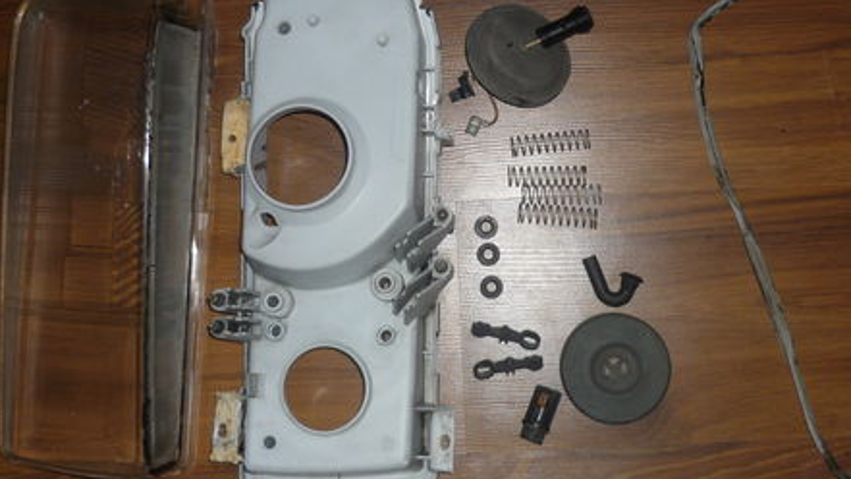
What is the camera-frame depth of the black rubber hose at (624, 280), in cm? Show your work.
Opposite edges: (582, 260), (640, 287)
Real size across the line of sight ≈ 5.0 cm
Apparent size = √((640 − 582)² + (287 − 260)²) = 64 px
Focal length ≈ 1180 px
Depth = focal length × real size / apparent size = 1180 × 5.0 / 64 = 92.2 cm
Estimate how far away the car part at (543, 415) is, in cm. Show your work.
Opposite edges: (550, 387), (529, 442)
Real size across the line of sight ≈ 4.7 cm
Apparent size = √((550 − 529)² + (442 − 387)²) = 59 px
Depth = focal length × real size / apparent size = 1180 × 4.7 / 59 = 94.0 cm
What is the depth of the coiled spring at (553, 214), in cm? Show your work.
Opposite edges: (517, 212), (598, 219)
Real size across the line of sight ≈ 6.6 cm
Apparent size = √((598 − 517)² + (219 − 212)²) = 81 px
Depth = focal length × real size / apparent size = 1180 × 6.6 / 81 = 96.1 cm
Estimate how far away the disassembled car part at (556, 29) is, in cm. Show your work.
Opposite edges: (526, 46), (592, 13)
Real size across the line of sight ≈ 5.7 cm
Apparent size = √((592 − 526)² + (46 − 13)²) = 74 px
Depth = focal length × real size / apparent size = 1180 × 5.7 / 74 = 90.9 cm
